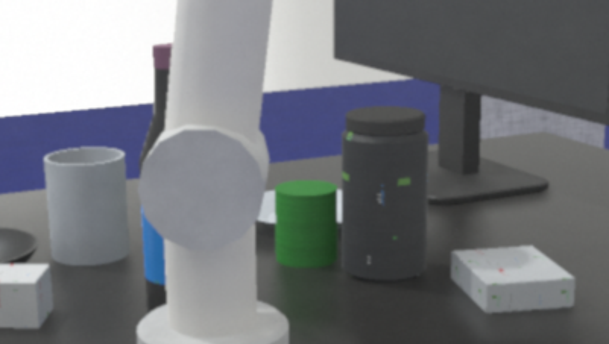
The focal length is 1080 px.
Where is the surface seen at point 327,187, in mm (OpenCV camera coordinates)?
(22, 15, 1049)

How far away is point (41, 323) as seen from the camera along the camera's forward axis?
89.6 centimetres

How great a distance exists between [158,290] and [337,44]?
777mm

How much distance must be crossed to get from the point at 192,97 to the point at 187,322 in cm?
16.5

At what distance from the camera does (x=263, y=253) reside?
3.541ft

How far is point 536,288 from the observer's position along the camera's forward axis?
3.009 ft

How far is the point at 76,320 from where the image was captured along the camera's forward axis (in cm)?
90.5

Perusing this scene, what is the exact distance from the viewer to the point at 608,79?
1.079m

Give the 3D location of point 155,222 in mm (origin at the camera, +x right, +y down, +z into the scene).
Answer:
(-103, 35, 741)

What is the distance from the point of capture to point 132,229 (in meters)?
1.167

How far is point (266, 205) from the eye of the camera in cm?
121.9

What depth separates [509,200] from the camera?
1264 millimetres

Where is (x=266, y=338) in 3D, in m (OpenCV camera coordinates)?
(-0.027, 0.120, 0.775)

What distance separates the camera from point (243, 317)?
0.785 m
